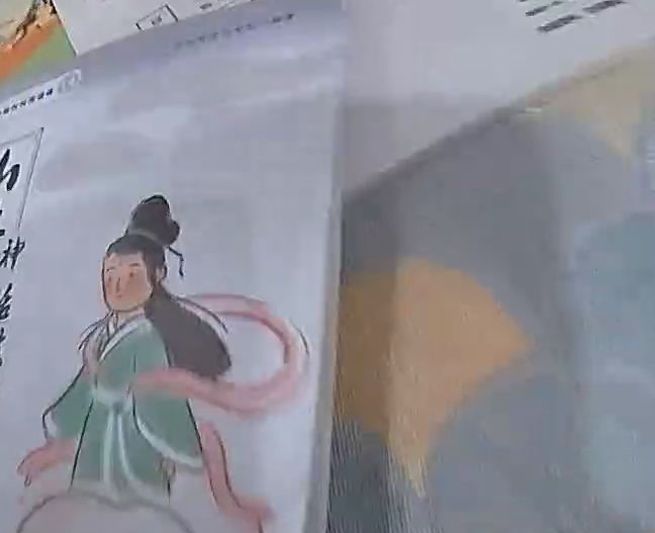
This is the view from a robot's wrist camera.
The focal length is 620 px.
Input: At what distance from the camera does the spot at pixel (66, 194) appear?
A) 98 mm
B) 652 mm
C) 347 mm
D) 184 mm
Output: D) 184 mm
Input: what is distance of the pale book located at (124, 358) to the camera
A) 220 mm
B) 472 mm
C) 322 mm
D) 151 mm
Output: D) 151 mm
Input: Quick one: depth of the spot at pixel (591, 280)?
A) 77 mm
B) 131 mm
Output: B) 131 mm
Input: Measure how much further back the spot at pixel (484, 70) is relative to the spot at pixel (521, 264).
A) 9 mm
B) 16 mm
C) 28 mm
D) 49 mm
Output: C) 28 mm
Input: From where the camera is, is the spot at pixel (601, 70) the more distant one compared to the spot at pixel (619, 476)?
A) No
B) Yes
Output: B) Yes
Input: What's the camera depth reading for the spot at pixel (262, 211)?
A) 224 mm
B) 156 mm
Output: B) 156 mm
